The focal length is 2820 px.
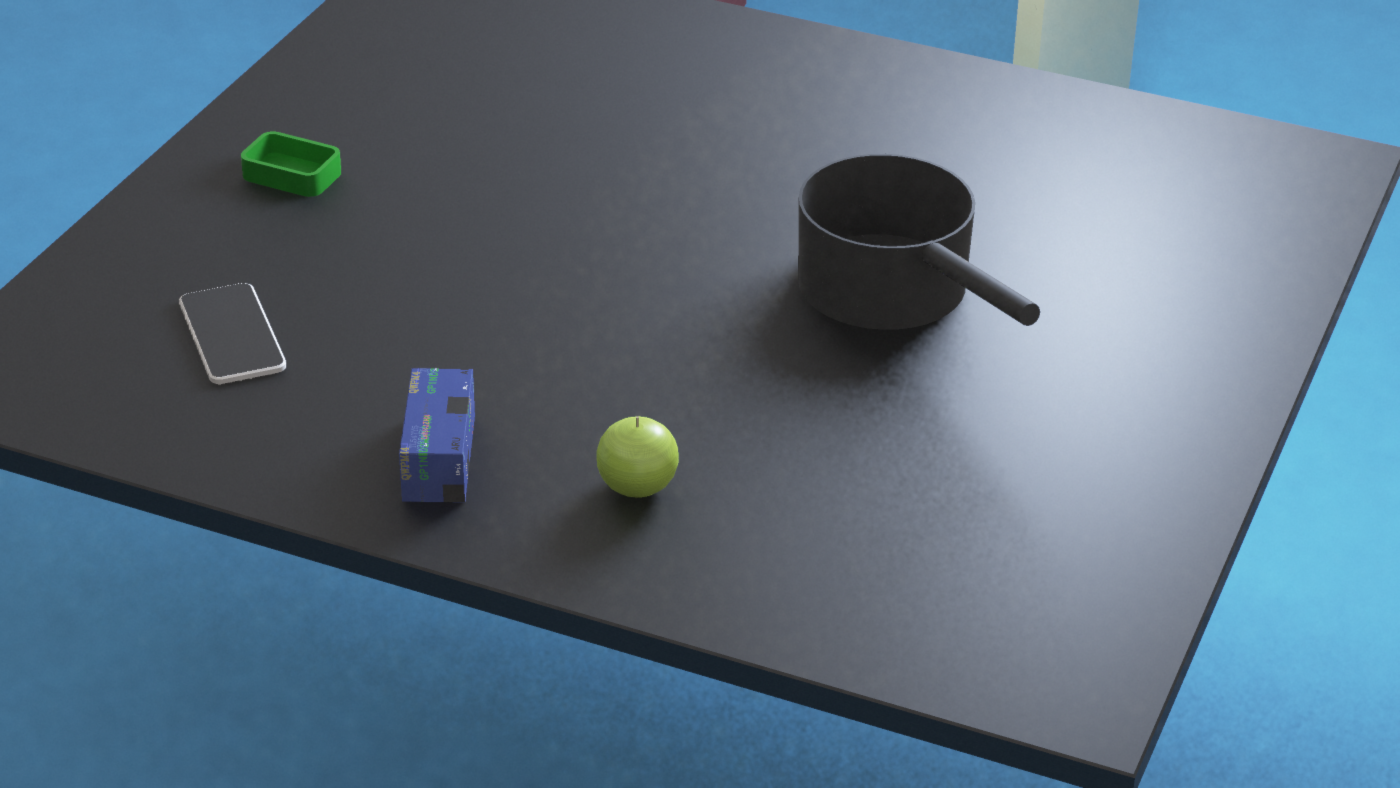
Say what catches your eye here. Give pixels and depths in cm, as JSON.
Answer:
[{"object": "phone", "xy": [232, 333], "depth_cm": 267.4}, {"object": "tray", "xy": [291, 164], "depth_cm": 293.1}]

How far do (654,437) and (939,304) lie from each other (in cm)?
38.8

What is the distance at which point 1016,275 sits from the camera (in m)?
2.79

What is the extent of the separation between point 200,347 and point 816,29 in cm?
88.0

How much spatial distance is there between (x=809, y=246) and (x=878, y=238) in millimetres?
147

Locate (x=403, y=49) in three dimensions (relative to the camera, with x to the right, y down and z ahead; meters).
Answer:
(-0.329, -0.382, 3.135)

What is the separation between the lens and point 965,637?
92.41 inches

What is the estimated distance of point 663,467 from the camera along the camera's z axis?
2459mm

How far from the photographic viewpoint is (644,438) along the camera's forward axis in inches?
96.69

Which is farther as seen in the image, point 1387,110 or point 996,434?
point 1387,110

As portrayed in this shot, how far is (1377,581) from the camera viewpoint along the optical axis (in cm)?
347.1

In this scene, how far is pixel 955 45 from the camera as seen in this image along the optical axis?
14.909 ft

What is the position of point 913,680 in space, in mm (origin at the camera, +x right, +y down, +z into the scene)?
(174, 234, 2303)

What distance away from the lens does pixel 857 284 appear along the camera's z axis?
8.798 ft

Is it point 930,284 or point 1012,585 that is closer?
point 1012,585

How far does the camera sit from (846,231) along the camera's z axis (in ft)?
9.27

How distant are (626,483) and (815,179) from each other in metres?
0.45

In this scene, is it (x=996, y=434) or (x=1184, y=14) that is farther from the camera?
(x=1184, y=14)
